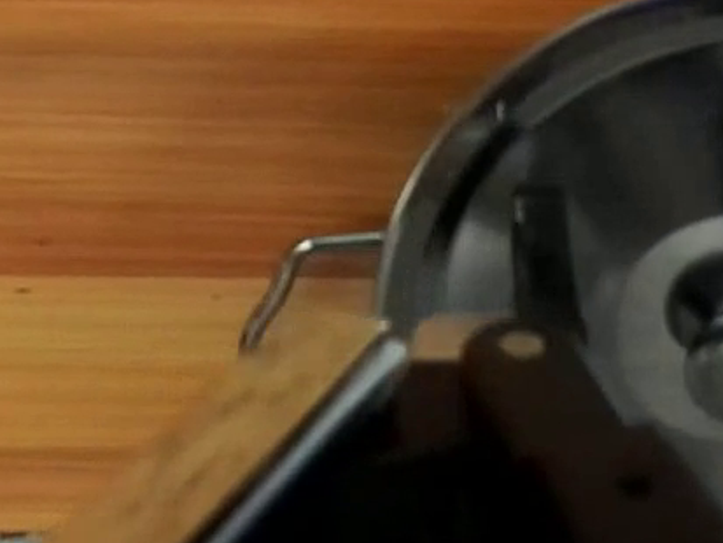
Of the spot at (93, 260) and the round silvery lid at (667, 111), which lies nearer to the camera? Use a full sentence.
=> Out of the spot at (93, 260) and the round silvery lid at (667, 111), closest to the camera is the round silvery lid at (667, 111).
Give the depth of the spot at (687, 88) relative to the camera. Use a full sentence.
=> By my estimate, the spot at (687, 88) is 0.167m from the camera.
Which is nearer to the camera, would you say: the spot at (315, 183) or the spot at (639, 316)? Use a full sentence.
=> Looking at the spot at (315, 183) and the spot at (639, 316), the camera sits closer to the spot at (639, 316).
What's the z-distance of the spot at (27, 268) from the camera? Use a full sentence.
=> The camera is separated from the spot at (27, 268) by 0.221m.
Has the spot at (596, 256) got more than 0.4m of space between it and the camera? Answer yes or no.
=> No.
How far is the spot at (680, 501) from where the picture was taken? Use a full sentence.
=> The spot at (680, 501) lies at roughly 0.091m from the camera.
